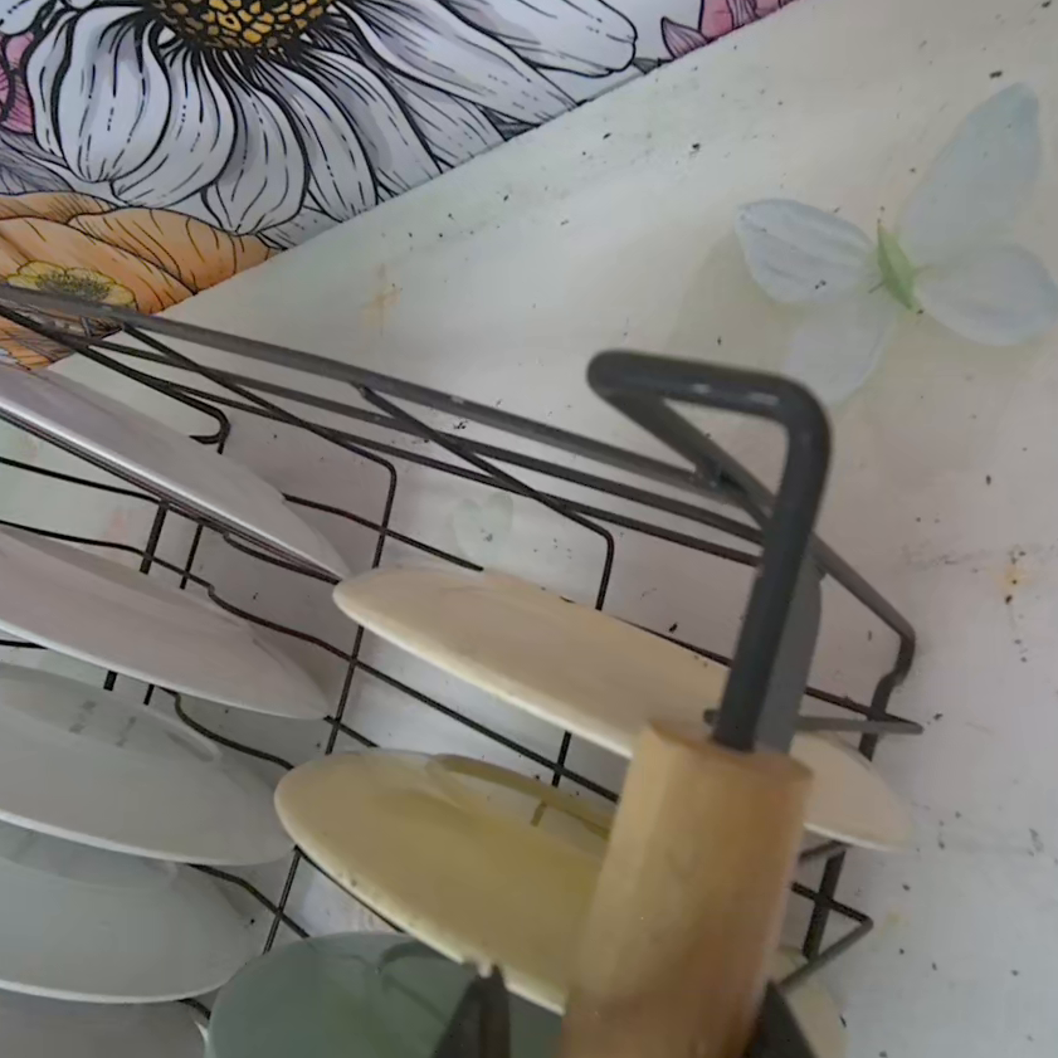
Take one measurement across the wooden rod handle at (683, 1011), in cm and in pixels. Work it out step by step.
True size ≈ 1.7 cm
Opposite edges: (574, 984), (752, 1029)
Apparent size = √((752 − 574)² + (1029 − 984)²) = 184 px
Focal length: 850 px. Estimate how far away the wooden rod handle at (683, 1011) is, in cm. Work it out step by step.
Depth = focal length × true size ÷ apparent size = 850 × 1.7 ÷ 184 = 7.9 cm
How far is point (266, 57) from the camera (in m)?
0.355
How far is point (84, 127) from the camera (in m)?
0.387
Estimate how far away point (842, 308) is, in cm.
29.4
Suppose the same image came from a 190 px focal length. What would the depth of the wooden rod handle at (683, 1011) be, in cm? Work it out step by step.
Depth = focal length × true size ÷ apparent size = 190 × 1.7 ÷ 184 = 1.8 cm
